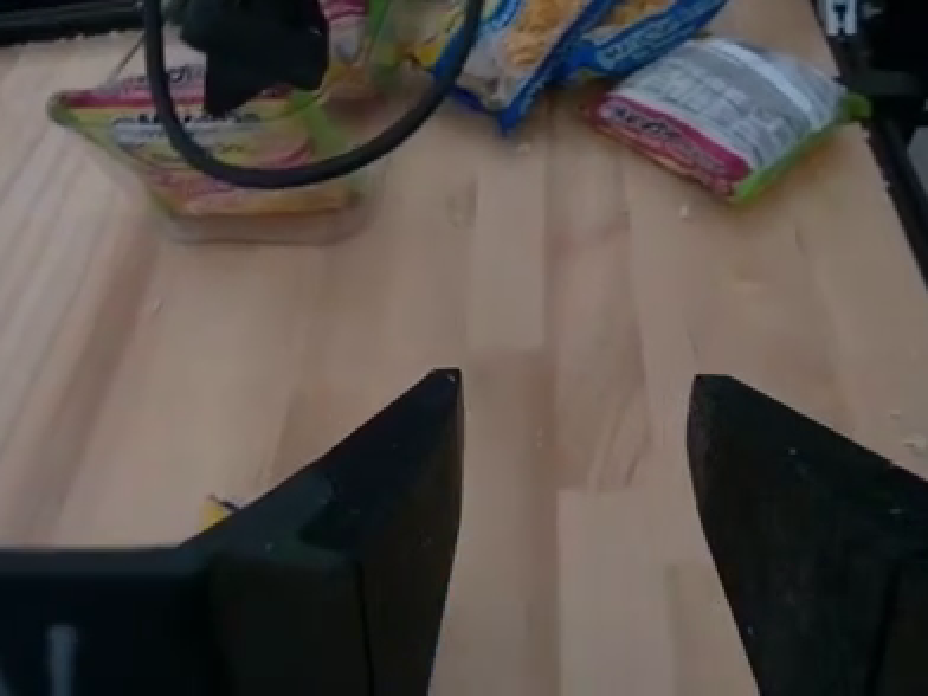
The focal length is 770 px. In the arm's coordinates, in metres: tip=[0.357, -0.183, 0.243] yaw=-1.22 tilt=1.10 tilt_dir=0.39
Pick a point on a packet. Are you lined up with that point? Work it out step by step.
Packet: at (725, 112)
Spot straight below the gripper: below the image
Error right in the image ≈ 0.098 m
Error up in the image ≈ 0.319 m
Image right, in the arm's axes = (cos(yaw), sin(yaw)) = (cos(-1.22), sin(-1.22)) = (0.344, -0.939)
Image up, in the arm's axes = (-sin(yaw), cos(yaw)) = (0.939, 0.344)
Move = error right × image right + error up × image up = 0.098 × (0.344, -0.939) + 0.319 × (0.939, 0.344) = (0.333, 0.018) m
Goal = tip + move = (0.357, -0.183) + (0.333, 0.018) = (0.690, -0.165) m
Length of the move = √(0.333² + 0.018²) = 0.333 m
Lined up (within 0.02 m)? 0.333 ≥ 0.02, so no
